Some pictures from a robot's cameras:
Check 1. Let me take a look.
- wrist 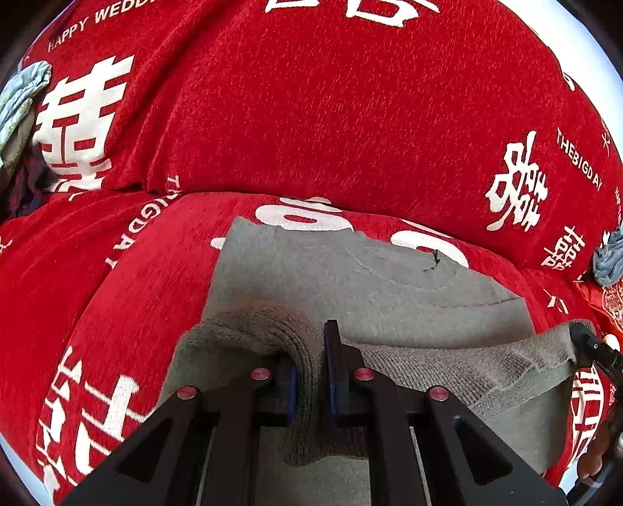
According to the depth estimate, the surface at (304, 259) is 25.9 centimeters from the camera.
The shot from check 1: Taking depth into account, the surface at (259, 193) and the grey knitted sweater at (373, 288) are 23.1 centimeters apart.
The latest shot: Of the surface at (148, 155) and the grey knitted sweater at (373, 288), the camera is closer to the grey knitted sweater at (373, 288).
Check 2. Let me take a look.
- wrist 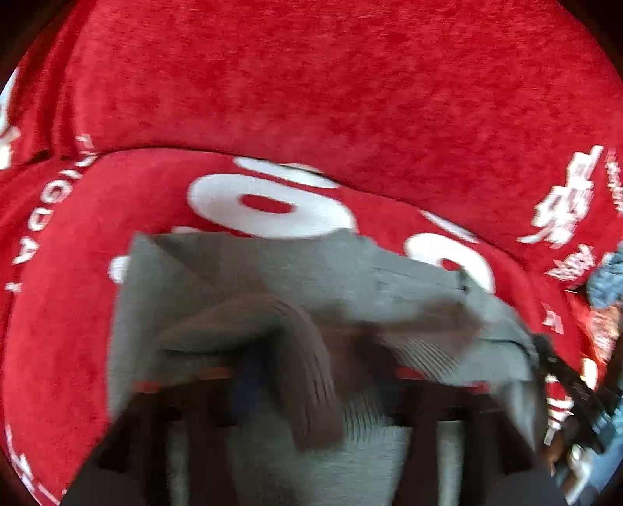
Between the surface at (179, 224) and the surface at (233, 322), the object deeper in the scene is the surface at (179, 224).
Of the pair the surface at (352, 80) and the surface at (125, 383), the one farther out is the surface at (352, 80).
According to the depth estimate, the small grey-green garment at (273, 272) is 14.6 centimeters from the camera.
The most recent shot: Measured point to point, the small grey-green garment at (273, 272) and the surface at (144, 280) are 7.6 centimeters apart.
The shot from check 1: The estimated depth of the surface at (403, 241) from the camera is 34.0 centimeters.
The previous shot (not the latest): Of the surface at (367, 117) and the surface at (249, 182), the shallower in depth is the surface at (367, 117).
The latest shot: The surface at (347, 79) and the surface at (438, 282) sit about 18.2 centimeters from each other.
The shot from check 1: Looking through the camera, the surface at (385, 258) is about 28.8 centimeters away.
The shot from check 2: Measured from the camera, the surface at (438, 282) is 20.0 centimeters away.
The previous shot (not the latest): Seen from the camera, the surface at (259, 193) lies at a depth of 36.0 centimeters.
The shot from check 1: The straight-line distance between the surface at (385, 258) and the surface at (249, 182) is 21.9 centimeters.
